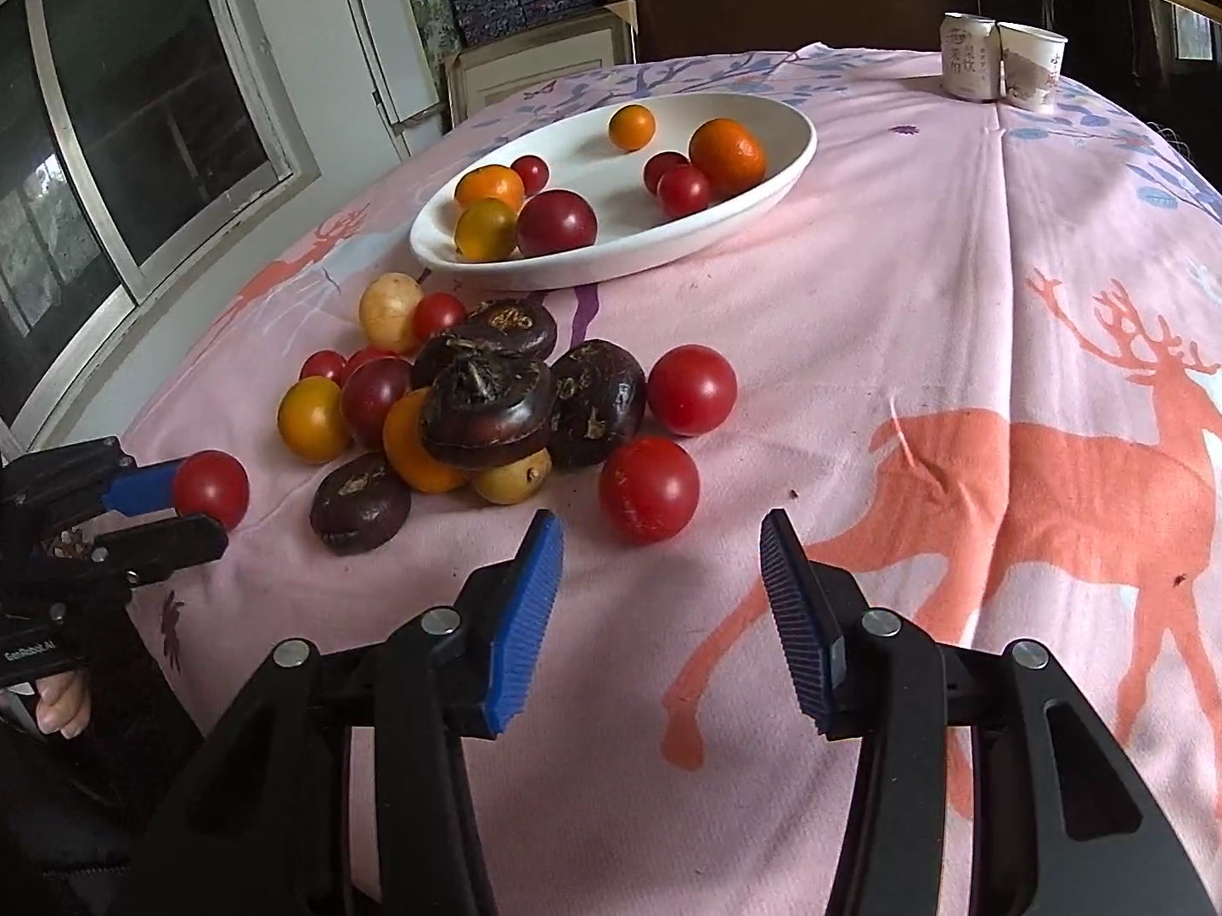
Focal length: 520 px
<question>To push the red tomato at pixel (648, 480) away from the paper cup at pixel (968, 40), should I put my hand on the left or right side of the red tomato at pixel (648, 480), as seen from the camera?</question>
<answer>right</answer>
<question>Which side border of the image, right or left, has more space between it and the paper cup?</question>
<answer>left</answer>
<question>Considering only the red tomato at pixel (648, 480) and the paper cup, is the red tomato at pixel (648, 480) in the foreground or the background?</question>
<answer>the foreground</answer>
